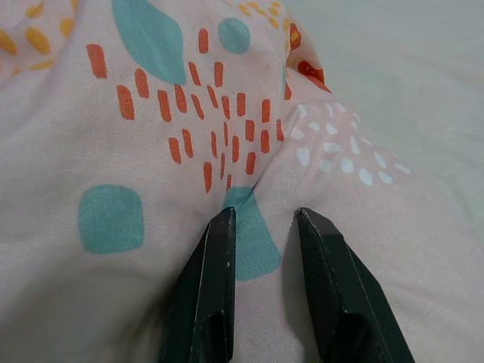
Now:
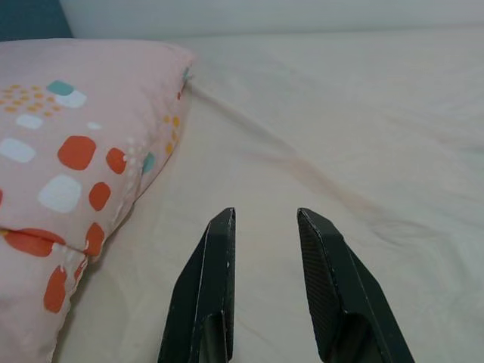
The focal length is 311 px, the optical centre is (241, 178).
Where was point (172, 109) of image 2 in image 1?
hidden
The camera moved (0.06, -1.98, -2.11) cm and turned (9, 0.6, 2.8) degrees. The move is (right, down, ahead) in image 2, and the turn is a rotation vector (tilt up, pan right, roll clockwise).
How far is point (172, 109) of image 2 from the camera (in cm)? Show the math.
Match in image 1: hidden, so can't triangulate
Depth by eye ≈ 42.7 cm
